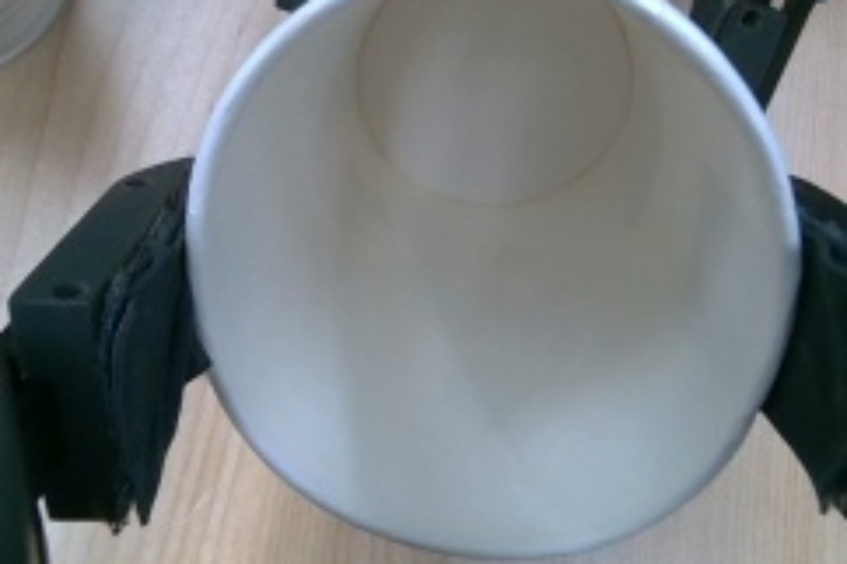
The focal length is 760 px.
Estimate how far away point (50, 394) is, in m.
0.068
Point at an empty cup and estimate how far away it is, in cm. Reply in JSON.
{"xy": [495, 253], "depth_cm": 12.9}
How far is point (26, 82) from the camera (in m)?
0.202
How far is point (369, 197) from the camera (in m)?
0.129
